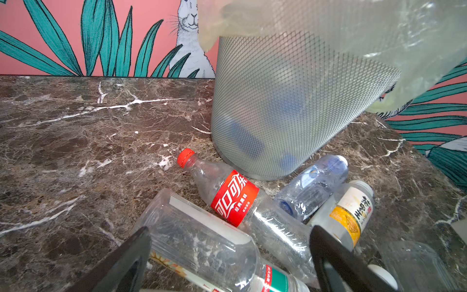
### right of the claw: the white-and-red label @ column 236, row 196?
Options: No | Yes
Yes

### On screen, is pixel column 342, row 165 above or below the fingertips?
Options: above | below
above

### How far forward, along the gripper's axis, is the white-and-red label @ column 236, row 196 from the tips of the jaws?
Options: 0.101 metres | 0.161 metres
0.101 metres

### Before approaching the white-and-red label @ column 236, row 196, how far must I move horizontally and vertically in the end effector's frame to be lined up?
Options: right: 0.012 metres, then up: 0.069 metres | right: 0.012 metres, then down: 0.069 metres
right: 0.012 metres, then down: 0.069 metres

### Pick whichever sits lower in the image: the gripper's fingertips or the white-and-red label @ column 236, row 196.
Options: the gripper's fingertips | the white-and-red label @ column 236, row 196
the gripper's fingertips

